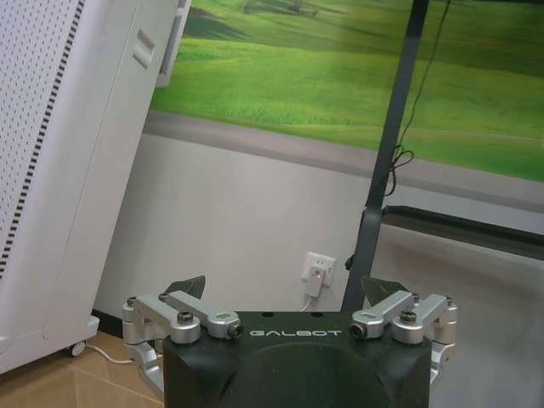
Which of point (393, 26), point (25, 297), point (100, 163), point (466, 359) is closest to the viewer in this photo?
point (25, 297)

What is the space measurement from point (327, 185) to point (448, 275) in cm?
42.0

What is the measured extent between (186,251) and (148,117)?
1.585 feet

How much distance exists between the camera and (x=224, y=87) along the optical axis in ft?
3.637

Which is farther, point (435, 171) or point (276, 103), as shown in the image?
point (276, 103)

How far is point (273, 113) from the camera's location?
1.066 metres

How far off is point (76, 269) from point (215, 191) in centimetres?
45.3

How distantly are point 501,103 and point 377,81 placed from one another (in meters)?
0.350

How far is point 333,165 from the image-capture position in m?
1.011

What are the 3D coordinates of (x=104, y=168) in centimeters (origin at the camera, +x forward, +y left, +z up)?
(81.0, 39.8, 9.2)

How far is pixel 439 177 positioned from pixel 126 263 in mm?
1023

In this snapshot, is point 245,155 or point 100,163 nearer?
point 100,163

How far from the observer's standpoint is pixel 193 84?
113.2 cm

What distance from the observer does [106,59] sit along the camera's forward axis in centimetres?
73.3

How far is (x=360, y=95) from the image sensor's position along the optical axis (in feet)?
3.334

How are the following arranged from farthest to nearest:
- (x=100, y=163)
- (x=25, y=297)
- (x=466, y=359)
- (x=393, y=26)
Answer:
(x=393, y=26), (x=466, y=359), (x=100, y=163), (x=25, y=297)

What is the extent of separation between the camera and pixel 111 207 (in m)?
0.875

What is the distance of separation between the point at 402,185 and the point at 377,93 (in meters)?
0.293

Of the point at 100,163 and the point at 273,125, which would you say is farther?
the point at 273,125

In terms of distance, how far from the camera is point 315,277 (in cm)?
95.0

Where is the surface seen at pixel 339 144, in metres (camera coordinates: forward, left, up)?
(1.014, -0.221, 0.190)

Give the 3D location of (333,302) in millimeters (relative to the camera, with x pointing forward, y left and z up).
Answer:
(970, -194, -280)

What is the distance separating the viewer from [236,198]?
106.2 cm
